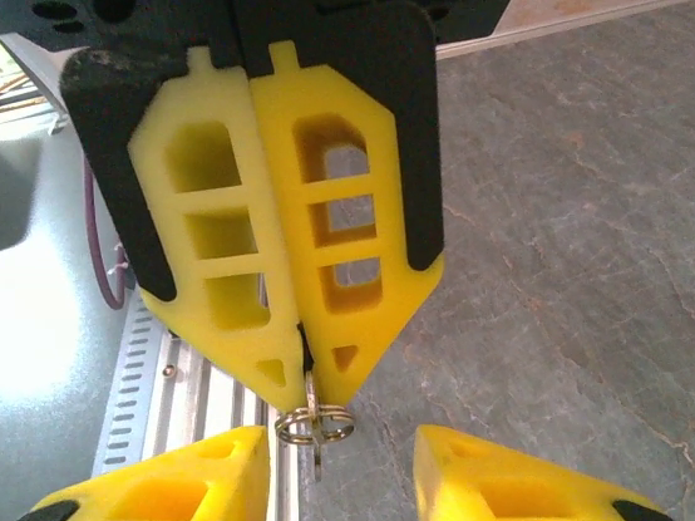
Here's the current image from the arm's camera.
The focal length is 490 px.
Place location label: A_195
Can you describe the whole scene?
Two yellow fingers with black backing are closed together, with a small metal item and rings at their tips. Two more yellow fingertips reach in from the bottom edge. Behind them are a grey surface with a stone-like pattern on the right, and a slotted metal strip, silver rails and a purple cable on the left.

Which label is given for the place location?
A_195

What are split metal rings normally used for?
Holding keys together

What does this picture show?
A yellow and black robot gripper holds a small metal item with rings above a grey stone-patterned surface, with the tips of another yellow gripper in the foreground.

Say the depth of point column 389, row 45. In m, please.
approx. 0.066 metres

